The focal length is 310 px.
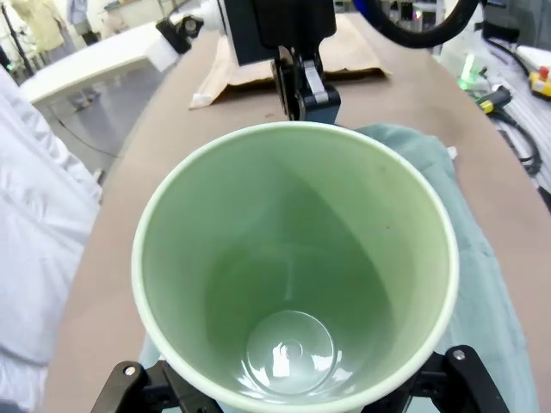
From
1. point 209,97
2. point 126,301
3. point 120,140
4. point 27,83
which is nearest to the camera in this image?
point 126,301

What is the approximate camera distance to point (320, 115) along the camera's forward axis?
0.216 m

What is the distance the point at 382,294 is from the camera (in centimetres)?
13.1

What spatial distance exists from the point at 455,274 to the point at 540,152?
0.750m

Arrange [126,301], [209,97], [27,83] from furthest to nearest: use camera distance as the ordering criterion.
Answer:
[27,83]
[209,97]
[126,301]

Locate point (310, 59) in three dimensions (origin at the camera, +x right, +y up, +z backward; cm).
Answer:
(2.5, 11.0, -20.8)

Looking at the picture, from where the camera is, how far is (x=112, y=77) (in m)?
0.952

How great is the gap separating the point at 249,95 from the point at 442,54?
651mm

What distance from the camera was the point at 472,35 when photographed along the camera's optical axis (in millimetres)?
641

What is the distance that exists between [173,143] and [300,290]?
1.218 feet

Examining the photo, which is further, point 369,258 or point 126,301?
point 126,301

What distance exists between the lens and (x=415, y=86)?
0.490m

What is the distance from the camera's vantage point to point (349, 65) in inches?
21.03

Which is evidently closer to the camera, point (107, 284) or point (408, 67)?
point (107, 284)

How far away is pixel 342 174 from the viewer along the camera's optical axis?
120mm

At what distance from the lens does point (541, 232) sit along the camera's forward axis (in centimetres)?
27.1

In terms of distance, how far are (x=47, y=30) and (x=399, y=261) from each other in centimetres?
344.5

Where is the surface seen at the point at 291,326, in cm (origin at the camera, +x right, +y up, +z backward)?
(1.0, -7.2, -18.9)

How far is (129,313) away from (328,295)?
221 millimetres

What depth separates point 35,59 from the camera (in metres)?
3.006

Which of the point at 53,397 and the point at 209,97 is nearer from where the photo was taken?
the point at 53,397

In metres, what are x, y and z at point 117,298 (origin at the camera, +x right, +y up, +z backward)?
(-0.170, -0.093, -0.298)

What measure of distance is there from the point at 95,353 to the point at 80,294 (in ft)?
0.267
